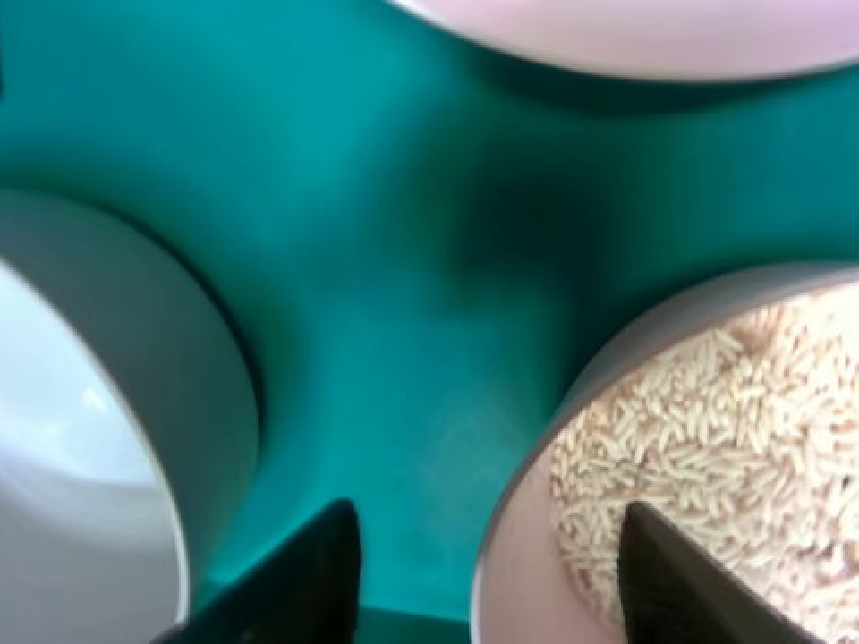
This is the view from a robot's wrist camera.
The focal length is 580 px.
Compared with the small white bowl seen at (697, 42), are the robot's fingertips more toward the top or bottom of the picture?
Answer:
bottom
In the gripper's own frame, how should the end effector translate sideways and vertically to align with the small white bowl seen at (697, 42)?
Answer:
3.4 cm to the right and 7.3 cm up
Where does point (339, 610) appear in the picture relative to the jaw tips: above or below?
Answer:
below
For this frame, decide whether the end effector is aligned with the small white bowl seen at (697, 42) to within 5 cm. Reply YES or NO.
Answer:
NO
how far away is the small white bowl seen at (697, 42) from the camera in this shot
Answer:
9.2 cm
